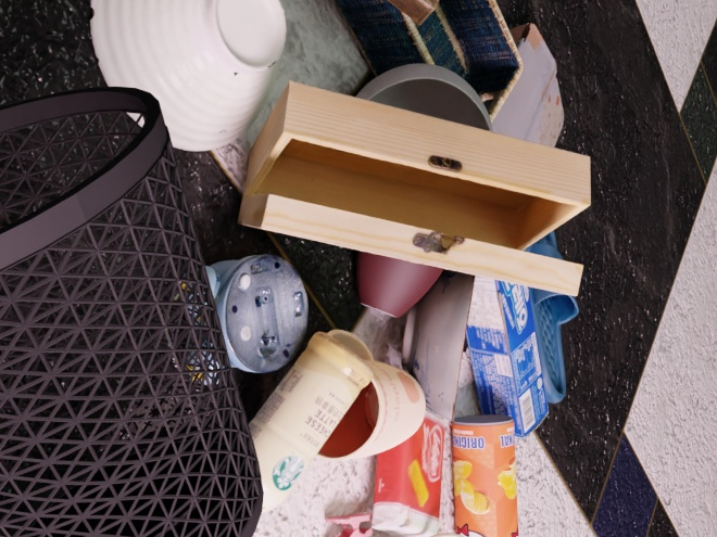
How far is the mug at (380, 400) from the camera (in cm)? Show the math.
Edges: (347, 331), (347, 458)
True span ~ 10.8 cm
Span in the image = 458 - 331 = 127 px
Focal length ~ 1000 px
Distance from the camera = focal length * true span / span in the image = 1000 * 10.8 / 127 = 85.0 cm
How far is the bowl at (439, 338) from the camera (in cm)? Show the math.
Edges: (449, 273), (431, 413)
True span ~ 13.1 cm
Span in the image = sqrt((449 - 431)**2 + (413 - 273)**2) = 141 px
Distance from the camera = focal length * true span / span in the image = 1000 * 13.1 / 141 = 92.9 cm
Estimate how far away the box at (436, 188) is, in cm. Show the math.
Edges: (251, 146), (573, 217)
True span ~ 25.7 cm
Span in the image = sqrt((573 - 251)**2 + (217 - 146)**2) = 330 px
Distance from the camera = focal length * true span / span in the image = 1000 * 25.7 / 330 = 77.9 cm
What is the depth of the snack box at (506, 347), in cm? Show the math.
Edges: (492, 279), (517, 435)
True span ~ 16.1 cm
Span in the image = sqrt((517 - 492)**2 + (435 - 279)**2) = 158 px
Distance from the camera = focal length * true span / span in the image = 1000 * 16.1 / 158 = 101.9 cm
